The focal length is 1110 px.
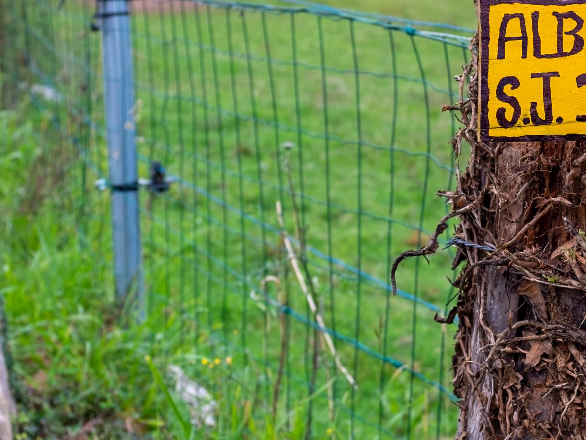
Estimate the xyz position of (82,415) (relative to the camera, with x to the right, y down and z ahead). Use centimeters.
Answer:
(-63, 59, 342)

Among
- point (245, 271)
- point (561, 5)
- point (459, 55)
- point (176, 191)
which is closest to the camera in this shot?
point (561, 5)

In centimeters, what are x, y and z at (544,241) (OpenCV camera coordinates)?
(37, 3, 162)

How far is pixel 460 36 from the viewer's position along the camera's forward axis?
2.69m

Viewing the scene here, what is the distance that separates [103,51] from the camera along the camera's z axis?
4.05 m

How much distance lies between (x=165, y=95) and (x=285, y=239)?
134 cm

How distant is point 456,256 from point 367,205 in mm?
5121

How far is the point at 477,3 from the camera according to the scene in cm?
155

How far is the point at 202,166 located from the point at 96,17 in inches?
116

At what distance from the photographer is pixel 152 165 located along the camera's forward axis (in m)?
4.15

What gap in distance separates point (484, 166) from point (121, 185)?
2.50 m

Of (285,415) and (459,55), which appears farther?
(459,55)

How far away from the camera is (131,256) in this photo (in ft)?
13.3

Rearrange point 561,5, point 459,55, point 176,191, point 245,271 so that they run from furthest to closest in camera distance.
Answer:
point 459,55
point 176,191
point 245,271
point 561,5

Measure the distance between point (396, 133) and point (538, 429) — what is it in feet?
24.7

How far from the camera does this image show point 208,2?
11.8 feet

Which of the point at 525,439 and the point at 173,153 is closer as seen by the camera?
the point at 525,439

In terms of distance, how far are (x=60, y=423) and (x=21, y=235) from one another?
4.26ft

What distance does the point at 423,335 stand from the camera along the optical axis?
5087 mm

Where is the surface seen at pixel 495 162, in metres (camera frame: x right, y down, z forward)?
(0.30, -0.09, 1.63)

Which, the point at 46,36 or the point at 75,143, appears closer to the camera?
the point at 75,143

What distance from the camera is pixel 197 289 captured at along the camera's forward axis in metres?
4.56

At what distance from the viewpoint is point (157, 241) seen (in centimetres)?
555
